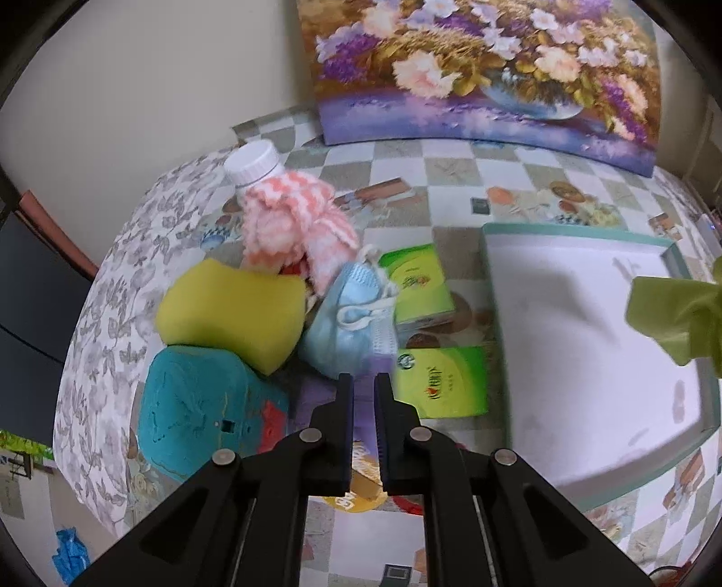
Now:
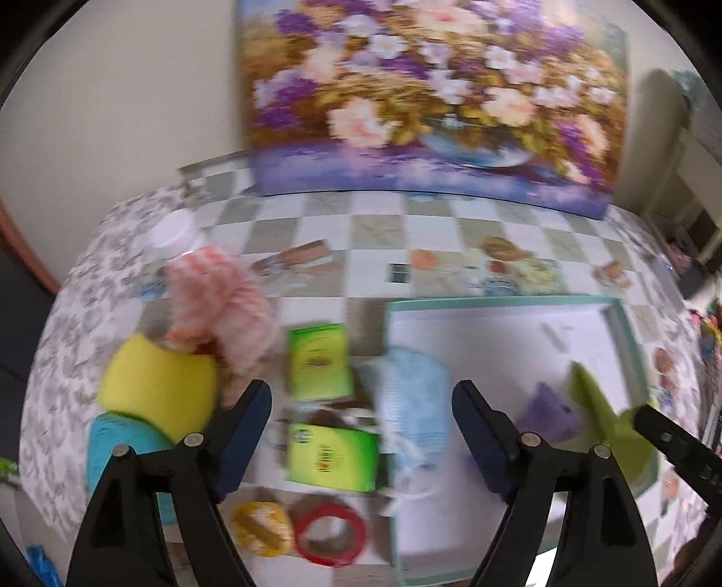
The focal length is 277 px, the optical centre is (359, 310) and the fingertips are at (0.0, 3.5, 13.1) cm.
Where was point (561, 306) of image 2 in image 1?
[630, 244]
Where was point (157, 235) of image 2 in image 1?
[234, 163]
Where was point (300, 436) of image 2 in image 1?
[405, 361]
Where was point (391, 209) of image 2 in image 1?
[460, 153]
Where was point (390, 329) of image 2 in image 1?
[486, 251]
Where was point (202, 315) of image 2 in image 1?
[290, 230]
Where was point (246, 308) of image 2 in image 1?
[335, 230]
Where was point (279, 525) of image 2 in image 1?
[373, 469]
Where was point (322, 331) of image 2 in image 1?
[418, 251]
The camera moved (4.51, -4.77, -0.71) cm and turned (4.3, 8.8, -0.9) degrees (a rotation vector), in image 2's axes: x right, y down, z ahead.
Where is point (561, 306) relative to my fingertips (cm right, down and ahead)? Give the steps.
Same point in image 1: (630, 244)
Lens distortion: too large to triangulate
Depth ≈ 24.1 cm
Right of the camera ≈ 21.8 cm
Down from the camera ≈ -0.4 cm
Offset = (right, down, depth) - fingertips = (21.8, -0.4, 24.1) - (0.0, 3.5, 13.1) = (21.8, -3.9, 11.0) cm
If I closed now, would that point be between the fingertips? no
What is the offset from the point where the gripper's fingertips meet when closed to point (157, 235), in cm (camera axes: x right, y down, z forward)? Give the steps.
Same point in image 1: (234, 163)
Lens distortion: too large to triangulate
Depth ≈ 19.7 cm
Right of the camera ≈ -18.5 cm
Down from the camera ≈ -6.9 cm
Offset = (right, down, depth) - fingertips = (-18.5, -6.9, 19.7) - (0.0, 3.5, 13.1) = (-18.5, -10.4, 6.6) cm
If I closed now, would that point be between the fingertips? no
